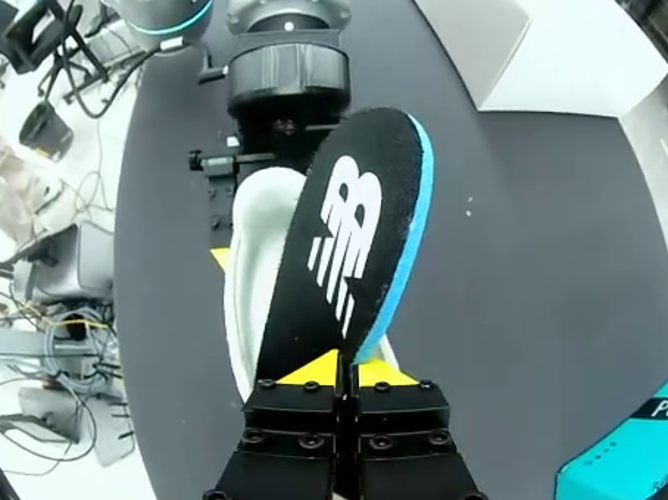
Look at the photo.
closest to cam between the surface at column 411, row 165 and the surface at column 208, row 293? -> surface at column 411, row 165
How far is the surface at column 381, row 96 from where the picture was taken? (Unit: mm) Digits only. -> 298
dist the surface at column 381, row 96 to the surface at column 481, row 224? (Unit: mm) Digits only. -> 167
which is deeper the surface at column 450, row 394 or the surface at column 481, row 224 -> surface at column 481, row 224
What distance separates the surface at column 411, row 165 from the surface at column 208, row 293? (Unit: mm) Digits only. -> 215
Estimate depth: the surface at column 143, row 203. (Unit: mm) Digits only. -> 271
Find the distance between the surface at column 325, row 16 and the camera. (Unit: mm) Digits only. -> 171
